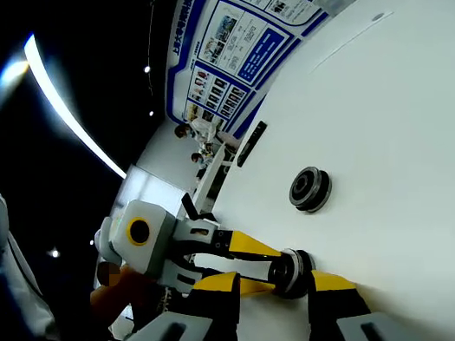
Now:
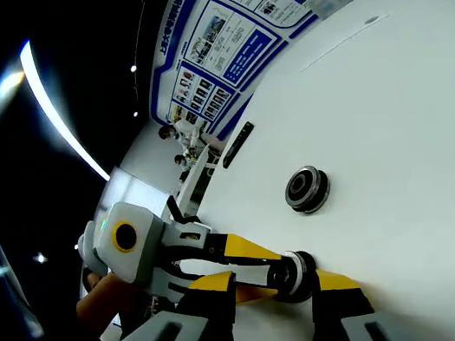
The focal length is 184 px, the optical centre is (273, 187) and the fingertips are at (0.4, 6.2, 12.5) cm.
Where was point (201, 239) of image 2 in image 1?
[209, 234]
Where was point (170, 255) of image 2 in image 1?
[180, 249]
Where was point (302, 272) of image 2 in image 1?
[299, 270]
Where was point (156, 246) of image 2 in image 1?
[168, 241]
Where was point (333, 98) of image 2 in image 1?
[338, 98]
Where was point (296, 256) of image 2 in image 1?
[295, 254]
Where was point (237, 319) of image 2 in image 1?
[241, 316]
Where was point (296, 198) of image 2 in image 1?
[299, 197]
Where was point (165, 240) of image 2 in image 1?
[176, 235]
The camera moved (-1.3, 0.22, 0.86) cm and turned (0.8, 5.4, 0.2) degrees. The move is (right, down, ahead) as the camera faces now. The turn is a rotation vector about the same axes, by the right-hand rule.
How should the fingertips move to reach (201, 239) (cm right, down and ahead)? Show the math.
Match in image 1: (209, 234)
Lens distortion: too large to triangulate
Depth ≈ 15.2 cm
Right of the camera ≈ -6.5 cm
Down from the camera ≈ 4.7 cm
From the fingertips = (right, down, depth) − fingertips = (-6.5, 4.7, 15.2) − (0.4, 6.2, 12.5) = (-6.9, -1.5, 2.7) cm
Between the fingers? no
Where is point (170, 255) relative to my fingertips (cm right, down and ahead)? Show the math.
Match in image 1: (180, 249)
Lens distortion: too large to triangulate
Depth ≈ 15.5 cm
Right of the camera ≈ -10.5 cm
Down from the camera ≈ 6.9 cm
From the fingertips = (right, down, depth) − fingertips = (-10.5, 6.9, 15.5) − (0.4, 6.2, 12.5) = (-10.9, 0.7, 3.0) cm
Between the fingers? no
